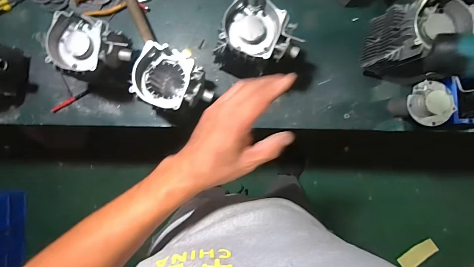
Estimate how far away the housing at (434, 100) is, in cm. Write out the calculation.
Edge pixels: (405, 103), (455, 103)
Real size ~ 10.6 cm
Size in the image = 455 - 405 = 50 px
Focal length ~ 280 px
Depth = focal length * real size / size in the image = 280 * 10.6 / 50 = 59.4 cm
